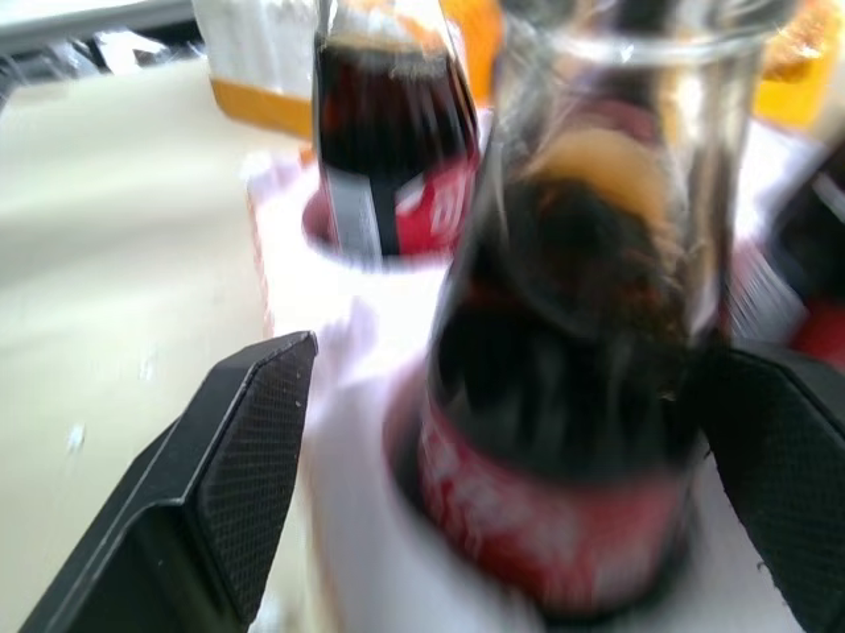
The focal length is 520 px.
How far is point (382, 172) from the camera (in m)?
0.15
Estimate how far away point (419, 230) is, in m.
0.15
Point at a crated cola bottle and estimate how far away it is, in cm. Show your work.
Position in the image: (394, 115)
Endpoints: (316, 130), (475, 130)
Span in pixels = 475 - 316 = 159 px
Real span: about 4.8 cm
Distance from the camera = focal length * real span / span in pixels = 520 * 4.8 / 159 = 15.7 cm
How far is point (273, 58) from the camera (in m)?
0.37
